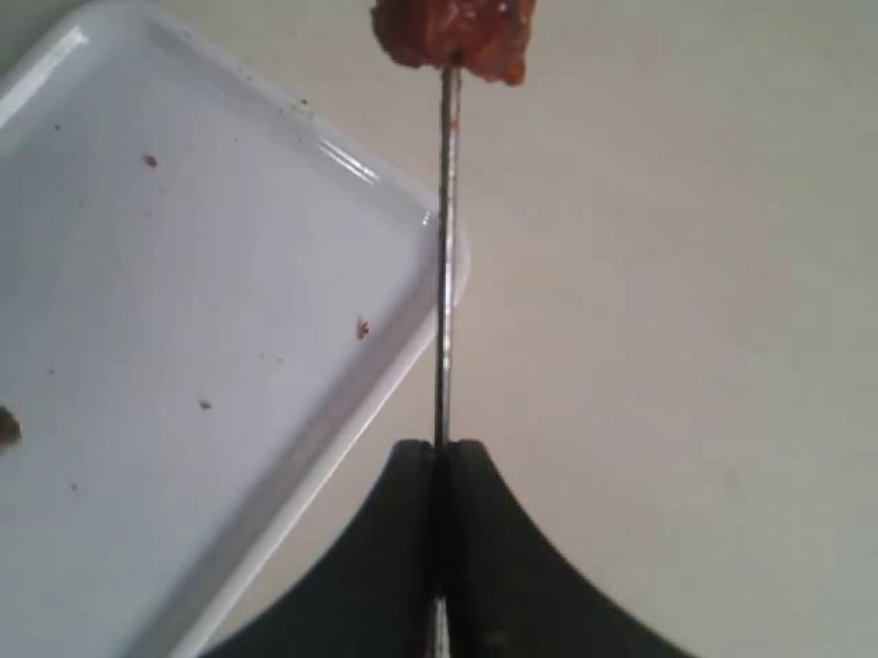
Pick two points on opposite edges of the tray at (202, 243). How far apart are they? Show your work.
Real size ≈ 20.8 cm
Edges: (218, 51), (218, 624)
Size in pixels = 624 - 51 = 573 px
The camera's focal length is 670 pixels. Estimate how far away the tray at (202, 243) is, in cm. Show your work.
Depth = focal length × real size / size in pixels = 670 × 20.8 / 573 = 24.3 cm
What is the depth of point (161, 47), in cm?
27.2
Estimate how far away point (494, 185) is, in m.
0.254
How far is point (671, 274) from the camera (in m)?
0.243
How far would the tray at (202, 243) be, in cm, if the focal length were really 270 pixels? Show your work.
Depth = focal length × real size / size in pixels = 270 × 20.8 / 573 = 9.8 cm
